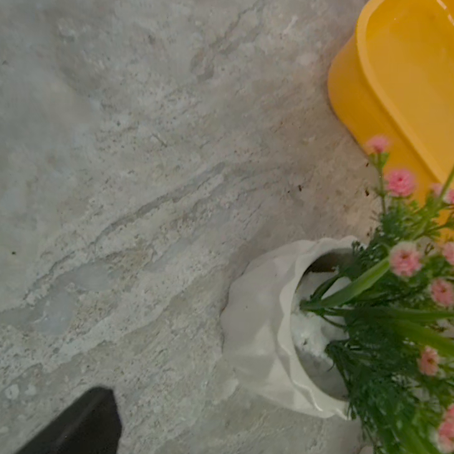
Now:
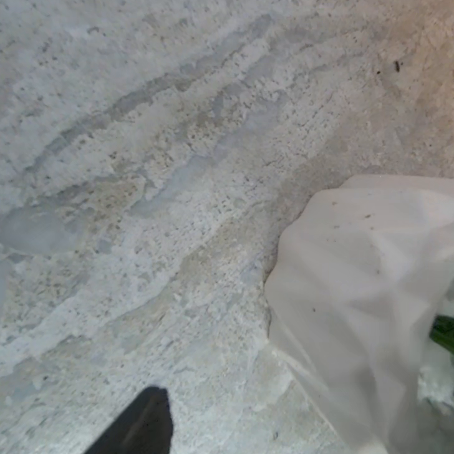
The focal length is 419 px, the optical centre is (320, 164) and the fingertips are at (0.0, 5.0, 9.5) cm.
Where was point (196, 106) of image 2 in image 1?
[183, 210]
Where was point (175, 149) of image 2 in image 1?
[170, 233]
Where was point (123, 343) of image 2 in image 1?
[134, 349]
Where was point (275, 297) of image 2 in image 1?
[226, 325]
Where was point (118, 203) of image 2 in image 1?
[137, 263]
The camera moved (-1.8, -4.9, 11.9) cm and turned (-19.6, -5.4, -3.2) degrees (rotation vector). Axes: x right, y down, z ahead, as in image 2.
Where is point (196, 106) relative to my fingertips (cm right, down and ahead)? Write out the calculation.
In image 1: (183, 210)
Lens distortion: small, but non-square pixels can throw off triangulation
Depth by eye: about 14.5 cm
Right of the camera = (x - centre x) * depth / focal length = (196 - 320) * 14.5 / 419 = -4.3 cm
Down from the camera = (y - centre y) * depth / focal length = (106 - 164) * 14.5 / 419 = -2.0 cm
Offset = (right, down, depth) - fingertips = (-4.3, -2.0, 14.5) - (0.0, 5.0, 9.5) = (-4.3, -7.0, 5.0) cm
Is that point where the fingertips would close? no
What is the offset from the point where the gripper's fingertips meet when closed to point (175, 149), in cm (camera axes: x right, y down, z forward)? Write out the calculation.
In image 1: (170, 233)
Lens distortion: small, but non-square pixels can throw off triangulation
Depth by eye: about 14.2 cm
Right of the camera = (x - centre x) * depth / focal length = (175 - 320) * 14.2 / 419 = -4.9 cm
Down from the camera = (y - centre y) * depth / focal length = (149 - 164) * 14.2 / 419 = -0.5 cm
Offset = (right, down, depth) - fingertips = (-4.9, -0.5, 14.2) - (0.0, 5.0, 9.5) = (-4.9, -5.5, 4.7) cm
Is that point where the fingertips would close? no
